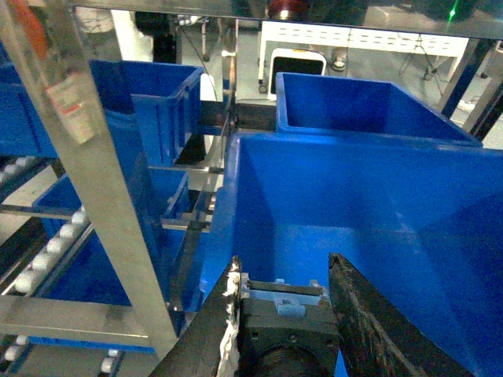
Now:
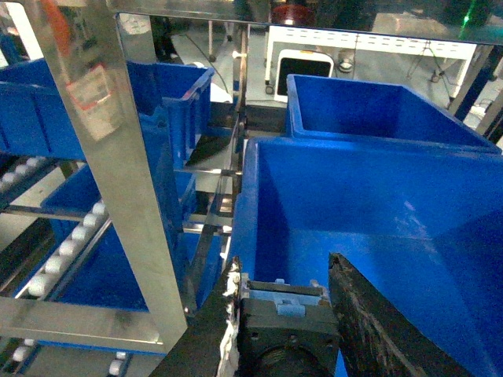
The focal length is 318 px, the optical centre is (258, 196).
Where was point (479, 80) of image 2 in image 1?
[464, 76]
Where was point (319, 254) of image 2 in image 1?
[304, 248]
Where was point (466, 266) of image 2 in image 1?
[449, 258]
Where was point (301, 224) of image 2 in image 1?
[287, 219]
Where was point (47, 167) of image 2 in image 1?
[37, 167]
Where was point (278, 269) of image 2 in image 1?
[262, 264]
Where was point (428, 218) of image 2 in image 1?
[412, 211]
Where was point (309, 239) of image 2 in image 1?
[295, 234]
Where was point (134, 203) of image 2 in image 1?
[107, 194]
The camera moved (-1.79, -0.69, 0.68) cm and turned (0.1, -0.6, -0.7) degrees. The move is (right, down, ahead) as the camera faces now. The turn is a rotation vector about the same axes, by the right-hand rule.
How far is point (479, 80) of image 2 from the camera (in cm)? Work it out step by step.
Same point in image 1: (464, 76)
Lens distortion: small
Without the rotation = (464, 76) rotated by (-0.1, 0.6, 0.7) degrees = (470, 78)
Disparity in x = 470 - 479 = -9 px, too small to triangulate
Estimated depth ~ 86.1 cm
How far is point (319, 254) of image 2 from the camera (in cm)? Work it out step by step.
Same point in image 1: (304, 248)
Lens distortion: small
Without the rotation = (304, 248) rotated by (-0.1, 0.6, 0.7) degrees = (307, 249)
Disparity in x = 307 - 319 = -12 px
Pixels from centre = 307 - 258 = 49 px
Depth = (focal length * move right - pixels from centre * move ahead) / disparity = (318 * (-1.79) - 49 * 0.68) / (-12) = (-569.22 - 33.32) / (-12) = -602.54 / (-12) = 50.2 cm
